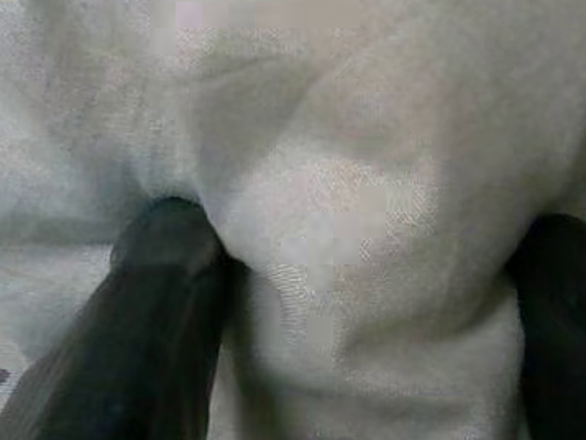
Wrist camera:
The scene depth at the spot at (119, 40) is 3 inches.
Measured from the camera, the spot at (217, 220) is 3 inches away.
As the crow flies, the spot at (483, 340) to the spot at (327, 189) is 1 inch.
Relative to the camera, the spot at (240, 99) sits at a depth of 3 inches.
